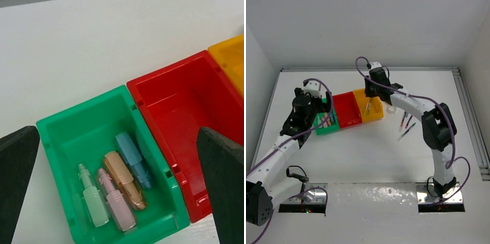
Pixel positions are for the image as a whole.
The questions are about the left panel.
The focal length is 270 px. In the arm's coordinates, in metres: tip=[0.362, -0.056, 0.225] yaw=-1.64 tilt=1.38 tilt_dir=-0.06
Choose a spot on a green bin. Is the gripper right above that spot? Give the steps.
Green bin: at (81, 108)
Spot straight below the gripper: (132, 193)
Offset right in the picture ≈ -0.059 m
Offset up in the picture ≈ 0.092 m
Picture right, in the arm's axes = (cos(yaw), sin(yaw)) = (cos(-1.64), sin(-1.64)) = (-0.069, -0.998)
Picture up, in the arm's axes = (-sin(yaw), cos(yaw)) = (0.998, -0.069)
Move = offset right × picture right + offset up × picture up = -0.059 × (-0.069, -0.998) + 0.092 × (0.998, -0.069) = (0.096, 0.053) m
New position = tip + move = (0.362, -0.056) + (0.096, 0.053) = (0.458, -0.003) m
Distance to move = √(0.096² + 0.053²) = 0.110 m
Lined up (within 0.02 m)? 0.110 ≥ 0.02, so no
